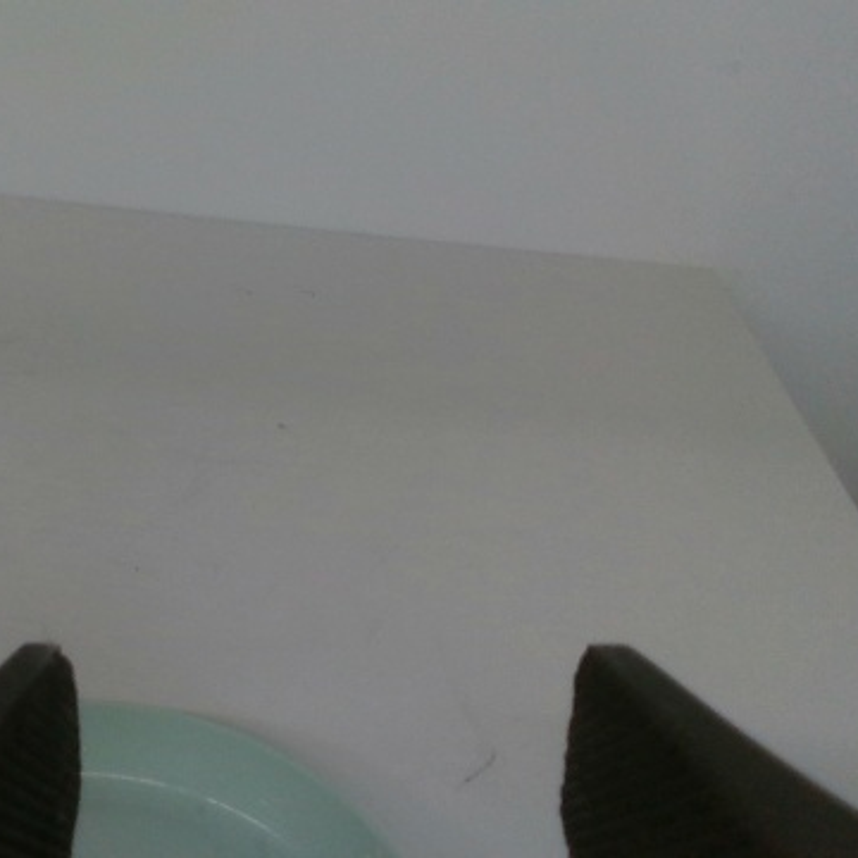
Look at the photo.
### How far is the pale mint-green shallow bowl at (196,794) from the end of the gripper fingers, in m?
About 0.174 m

